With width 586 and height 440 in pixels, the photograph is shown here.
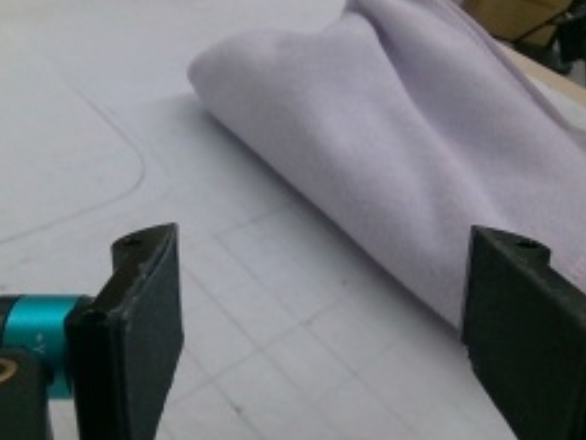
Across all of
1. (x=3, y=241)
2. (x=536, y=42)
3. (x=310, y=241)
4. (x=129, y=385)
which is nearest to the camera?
(x=129, y=385)

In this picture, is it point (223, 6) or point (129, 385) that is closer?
point (129, 385)

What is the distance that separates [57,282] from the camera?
171mm

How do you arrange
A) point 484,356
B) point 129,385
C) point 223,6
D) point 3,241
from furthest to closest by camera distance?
point 223,6 > point 3,241 > point 484,356 > point 129,385

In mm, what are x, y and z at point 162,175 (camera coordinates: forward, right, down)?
(226, -53, -18)

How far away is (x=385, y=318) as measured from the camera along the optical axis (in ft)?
0.648

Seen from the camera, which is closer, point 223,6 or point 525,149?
point 525,149

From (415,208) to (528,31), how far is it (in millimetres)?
2790

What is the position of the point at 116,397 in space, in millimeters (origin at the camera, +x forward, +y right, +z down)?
(69, -23, 23)

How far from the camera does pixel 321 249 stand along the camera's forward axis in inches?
8.54

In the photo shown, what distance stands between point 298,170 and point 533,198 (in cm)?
9.4

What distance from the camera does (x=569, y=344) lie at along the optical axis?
7.3 cm

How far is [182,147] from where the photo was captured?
0.244 m

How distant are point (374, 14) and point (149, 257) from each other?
8.67 inches

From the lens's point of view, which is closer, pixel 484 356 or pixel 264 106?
pixel 484 356

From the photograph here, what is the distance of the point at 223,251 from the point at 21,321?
0.128m

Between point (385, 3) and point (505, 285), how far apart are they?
8.41 inches

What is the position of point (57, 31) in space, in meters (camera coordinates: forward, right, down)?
(0.295, -0.126, -0.101)

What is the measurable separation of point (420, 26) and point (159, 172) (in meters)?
0.140

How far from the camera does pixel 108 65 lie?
0.927 ft

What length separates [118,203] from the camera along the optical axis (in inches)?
8.13

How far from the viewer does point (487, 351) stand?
0.095 m

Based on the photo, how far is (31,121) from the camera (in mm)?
230
